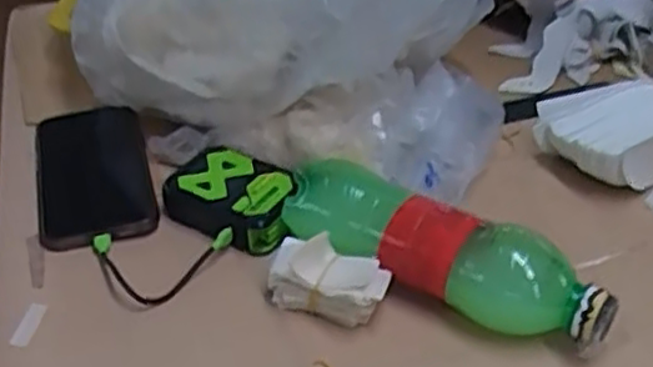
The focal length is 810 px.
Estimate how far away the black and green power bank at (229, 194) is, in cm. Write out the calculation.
Opposite edges: (164, 182), (291, 233)
Real span ≈ 9.4 cm
Span in the image = √((291 - 164)² + (233 - 182)²) = 137 px
Depth = focal length · real span / span in the image = 810 · 9.4 / 137 = 55.6 cm
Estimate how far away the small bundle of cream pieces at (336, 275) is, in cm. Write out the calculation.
Opposite edges: (271, 259), (387, 291)
Real span ≈ 7.2 cm
Span in the image = √((387 - 271)² + (291 - 259)²) = 120 px
Depth = focal length · real span / span in the image = 810 · 7.2 / 120 = 48.6 cm
